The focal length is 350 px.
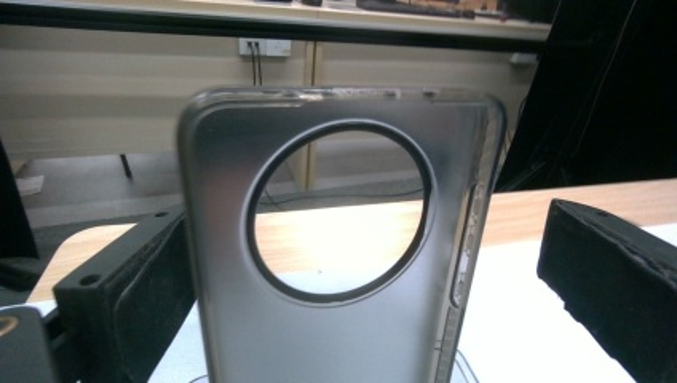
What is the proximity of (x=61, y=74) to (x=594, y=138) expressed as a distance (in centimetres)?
180.7

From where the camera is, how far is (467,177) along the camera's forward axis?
9.3 centimetres

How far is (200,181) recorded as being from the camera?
0.075 m

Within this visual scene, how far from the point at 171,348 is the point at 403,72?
136.9cm

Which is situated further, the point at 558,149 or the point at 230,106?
the point at 558,149

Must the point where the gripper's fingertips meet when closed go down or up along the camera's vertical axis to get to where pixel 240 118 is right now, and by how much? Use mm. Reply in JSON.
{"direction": "up", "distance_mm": 23}

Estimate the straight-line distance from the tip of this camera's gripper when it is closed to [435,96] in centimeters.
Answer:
4.5

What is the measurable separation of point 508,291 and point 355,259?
11.6 centimetres

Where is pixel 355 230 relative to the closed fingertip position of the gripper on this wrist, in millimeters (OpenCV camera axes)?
(5, 28, 200)

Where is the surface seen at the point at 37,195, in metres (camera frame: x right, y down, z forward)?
(-1.248, 0.017, 1.422)

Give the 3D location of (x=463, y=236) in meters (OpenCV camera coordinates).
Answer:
(0.036, 0.013, 0.100)

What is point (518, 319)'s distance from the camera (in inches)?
9.20

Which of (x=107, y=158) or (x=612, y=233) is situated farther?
(x=107, y=158)

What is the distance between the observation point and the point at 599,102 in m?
1.197

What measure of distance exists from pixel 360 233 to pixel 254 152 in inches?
9.48

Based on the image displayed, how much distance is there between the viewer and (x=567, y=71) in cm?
114.9

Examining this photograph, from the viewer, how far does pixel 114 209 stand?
139.4 centimetres

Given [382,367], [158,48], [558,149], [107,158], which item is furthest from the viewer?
[107,158]

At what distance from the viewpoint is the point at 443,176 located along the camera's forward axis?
9.3 centimetres

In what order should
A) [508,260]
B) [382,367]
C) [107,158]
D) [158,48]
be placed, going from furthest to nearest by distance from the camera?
[107,158]
[158,48]
[508,260]
[382,367]

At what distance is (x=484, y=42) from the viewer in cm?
101.8

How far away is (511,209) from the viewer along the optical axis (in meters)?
0.384

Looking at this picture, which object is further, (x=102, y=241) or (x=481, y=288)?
(x=102, y=241)

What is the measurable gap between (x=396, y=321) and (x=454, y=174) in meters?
0.050

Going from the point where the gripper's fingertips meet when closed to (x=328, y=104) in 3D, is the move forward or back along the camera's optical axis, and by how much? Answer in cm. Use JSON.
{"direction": "back", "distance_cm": 3.6}

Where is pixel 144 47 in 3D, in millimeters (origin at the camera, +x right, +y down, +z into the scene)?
(-603, -448, 1066)

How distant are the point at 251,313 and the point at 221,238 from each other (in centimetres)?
3.1
